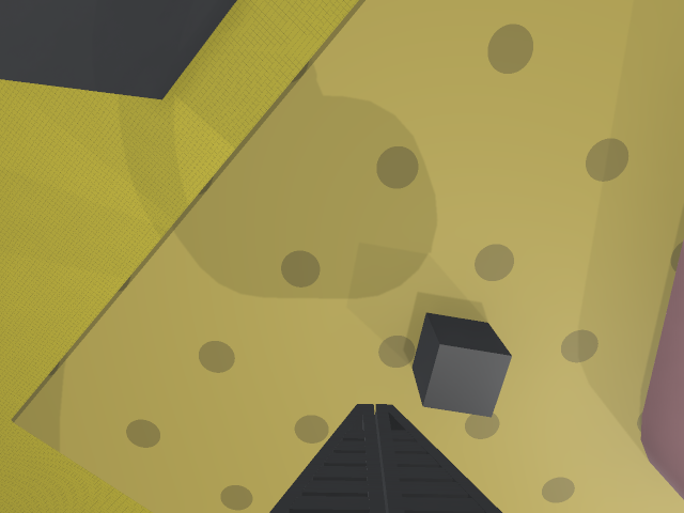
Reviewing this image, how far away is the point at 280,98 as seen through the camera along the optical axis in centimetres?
15.3

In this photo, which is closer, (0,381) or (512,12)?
(512,12)

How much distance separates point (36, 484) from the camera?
3.675 feet

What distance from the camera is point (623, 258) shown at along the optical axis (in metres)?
0.170

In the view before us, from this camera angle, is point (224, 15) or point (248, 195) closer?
point (248, 195)

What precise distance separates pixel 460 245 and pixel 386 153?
0.047 meters

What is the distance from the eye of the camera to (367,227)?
16.6 cm

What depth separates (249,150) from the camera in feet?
0.518

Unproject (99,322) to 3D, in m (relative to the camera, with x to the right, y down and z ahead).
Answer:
(-0.102, 0.028, 0.180)

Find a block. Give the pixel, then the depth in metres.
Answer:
(460, 364), 0.154 metres

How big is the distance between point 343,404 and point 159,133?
2.679ft

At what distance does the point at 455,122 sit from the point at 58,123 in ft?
3.101

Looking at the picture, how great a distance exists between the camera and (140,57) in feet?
2.108

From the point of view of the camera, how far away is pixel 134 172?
874 mm

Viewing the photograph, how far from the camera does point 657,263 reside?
0.170m

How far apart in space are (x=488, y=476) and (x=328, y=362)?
98 millimetres

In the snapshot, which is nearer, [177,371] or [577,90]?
[577,90]

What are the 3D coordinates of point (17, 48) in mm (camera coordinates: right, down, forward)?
(-328, -210, 429)
